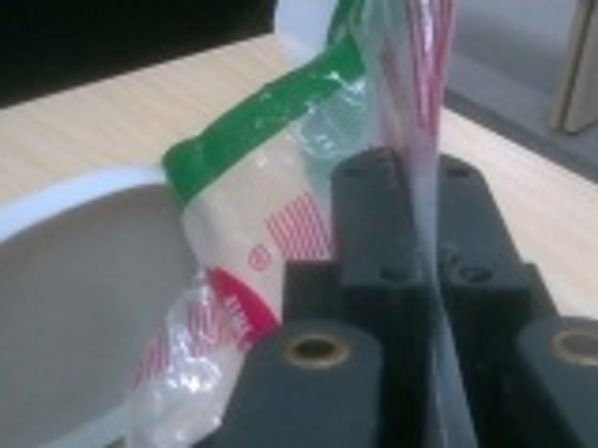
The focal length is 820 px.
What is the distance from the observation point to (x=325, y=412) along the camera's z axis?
0.209 feet

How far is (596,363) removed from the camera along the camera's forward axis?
0.224ft

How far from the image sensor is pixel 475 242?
0.088 m

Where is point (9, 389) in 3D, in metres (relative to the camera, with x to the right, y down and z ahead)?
(-0.069, 0.039, 0.201)

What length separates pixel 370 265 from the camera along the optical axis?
84mm

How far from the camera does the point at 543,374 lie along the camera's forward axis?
0.219 feet

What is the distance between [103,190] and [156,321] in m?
0.051

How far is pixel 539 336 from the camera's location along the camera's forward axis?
0.071m

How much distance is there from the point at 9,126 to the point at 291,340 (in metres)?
0.529

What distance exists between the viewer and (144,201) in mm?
201

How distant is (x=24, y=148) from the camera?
1.759 feet

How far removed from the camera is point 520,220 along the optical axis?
0.500m

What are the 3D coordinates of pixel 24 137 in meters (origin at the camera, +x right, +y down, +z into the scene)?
(-0.182, -0.058, 0.547)

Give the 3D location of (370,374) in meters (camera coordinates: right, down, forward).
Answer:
(0.006, 0.012, 0.068)
